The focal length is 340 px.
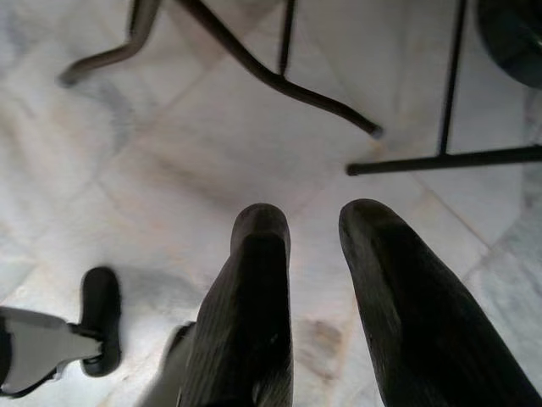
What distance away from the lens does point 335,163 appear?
661mm

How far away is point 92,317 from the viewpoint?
595mm

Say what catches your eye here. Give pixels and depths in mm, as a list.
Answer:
- floor (169,152): 665 mm

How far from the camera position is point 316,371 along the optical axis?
63.6 centimetres

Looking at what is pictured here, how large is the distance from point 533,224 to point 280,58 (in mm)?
578

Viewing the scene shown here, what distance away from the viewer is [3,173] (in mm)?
670

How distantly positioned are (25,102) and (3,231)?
0.26 meters

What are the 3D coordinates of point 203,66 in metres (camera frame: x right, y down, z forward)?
(-0.132, -0.264, 0.676)

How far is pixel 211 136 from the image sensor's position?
666 millimetres

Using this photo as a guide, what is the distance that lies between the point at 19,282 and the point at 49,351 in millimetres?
285

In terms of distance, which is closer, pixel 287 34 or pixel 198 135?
pixel 287 34

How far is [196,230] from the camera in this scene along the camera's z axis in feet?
2.14

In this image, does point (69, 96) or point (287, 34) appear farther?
point (69, 96)

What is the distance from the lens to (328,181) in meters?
0.66

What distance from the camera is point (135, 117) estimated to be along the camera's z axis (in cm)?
67.2

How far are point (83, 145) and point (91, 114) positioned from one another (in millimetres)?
63

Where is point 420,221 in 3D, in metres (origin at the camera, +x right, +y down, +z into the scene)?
(0.291, 0.042, 0.657)
